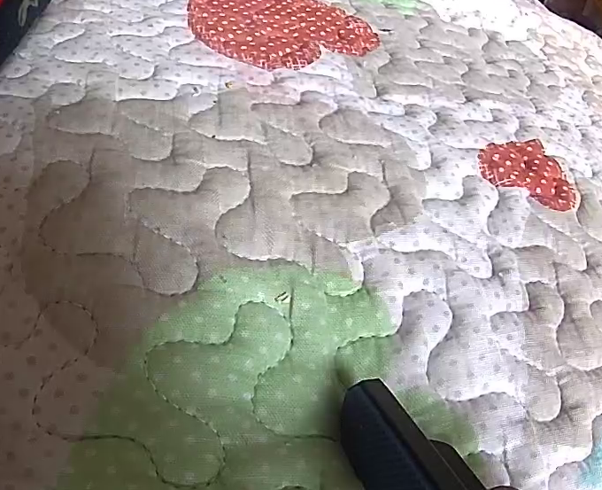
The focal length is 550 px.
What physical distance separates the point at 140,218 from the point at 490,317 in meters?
0.119

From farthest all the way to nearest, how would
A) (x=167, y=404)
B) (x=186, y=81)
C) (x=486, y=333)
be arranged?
(x=186, y=81)
(x=486, y=333)
(x=167, y=404)

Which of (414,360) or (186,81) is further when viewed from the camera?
(186,81)

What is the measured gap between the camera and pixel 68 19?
240 millimetres

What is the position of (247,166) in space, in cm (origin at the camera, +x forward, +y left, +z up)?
(19.2, 1.9, 2.8)

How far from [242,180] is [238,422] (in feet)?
0.282

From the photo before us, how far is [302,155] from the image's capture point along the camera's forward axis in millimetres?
205

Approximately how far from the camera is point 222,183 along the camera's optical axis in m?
0.182

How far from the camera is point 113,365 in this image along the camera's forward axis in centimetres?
13.0

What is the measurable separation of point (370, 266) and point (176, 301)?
64 millimetres

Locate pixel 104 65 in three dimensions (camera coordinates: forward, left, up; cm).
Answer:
(21.7, 8.2, 7.9)

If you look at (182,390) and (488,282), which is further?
(488,282)

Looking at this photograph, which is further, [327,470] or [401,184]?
[401,184]

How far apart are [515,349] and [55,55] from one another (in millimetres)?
219

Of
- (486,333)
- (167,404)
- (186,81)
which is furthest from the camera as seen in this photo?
(186,81)

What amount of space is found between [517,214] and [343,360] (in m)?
0.109

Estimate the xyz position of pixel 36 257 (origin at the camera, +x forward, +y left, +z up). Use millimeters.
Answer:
(143, 75, -4)

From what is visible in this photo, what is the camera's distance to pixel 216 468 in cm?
12.2

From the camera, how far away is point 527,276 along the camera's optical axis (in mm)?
192

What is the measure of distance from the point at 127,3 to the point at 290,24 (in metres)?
0.091

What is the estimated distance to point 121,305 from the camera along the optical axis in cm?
14.1

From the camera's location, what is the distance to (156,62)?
22.8cm

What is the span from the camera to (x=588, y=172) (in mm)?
258
